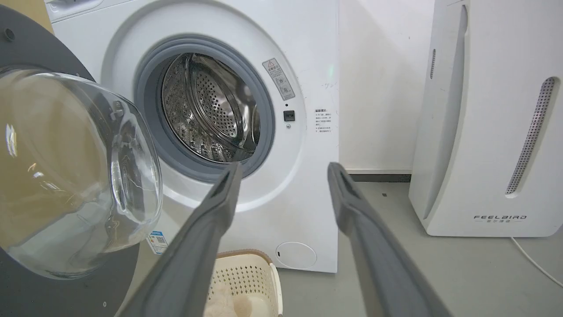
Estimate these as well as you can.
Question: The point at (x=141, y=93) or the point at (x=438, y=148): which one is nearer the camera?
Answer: the point at (x=141, y=93)

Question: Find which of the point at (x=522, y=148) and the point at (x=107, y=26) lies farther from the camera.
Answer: the point at (x=522, y=148)

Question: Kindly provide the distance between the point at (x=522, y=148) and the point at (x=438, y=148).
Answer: 176mm

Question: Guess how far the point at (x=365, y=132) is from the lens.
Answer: 922mm

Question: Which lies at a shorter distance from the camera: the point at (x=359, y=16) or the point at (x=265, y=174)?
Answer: the point at (x=265, y=174)

